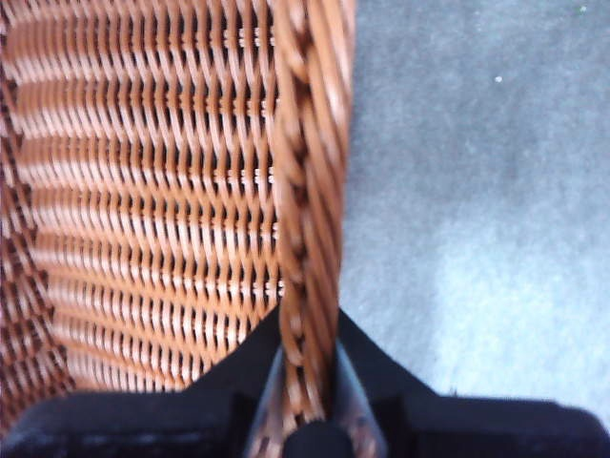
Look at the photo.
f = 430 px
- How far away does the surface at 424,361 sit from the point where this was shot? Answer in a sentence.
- I'd estimate 6.5 inches.
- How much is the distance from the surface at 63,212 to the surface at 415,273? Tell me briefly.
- Somewhere around 5.8 inches.
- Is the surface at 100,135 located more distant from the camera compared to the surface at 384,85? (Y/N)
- Y
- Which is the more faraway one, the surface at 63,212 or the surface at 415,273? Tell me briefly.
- Farther: the surface at 63,212
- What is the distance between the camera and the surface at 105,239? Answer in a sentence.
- That's 7.2 inches.
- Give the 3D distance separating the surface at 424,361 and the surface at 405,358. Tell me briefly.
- approx 0.3 inches
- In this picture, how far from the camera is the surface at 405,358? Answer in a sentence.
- The depth is 6.6 inches.
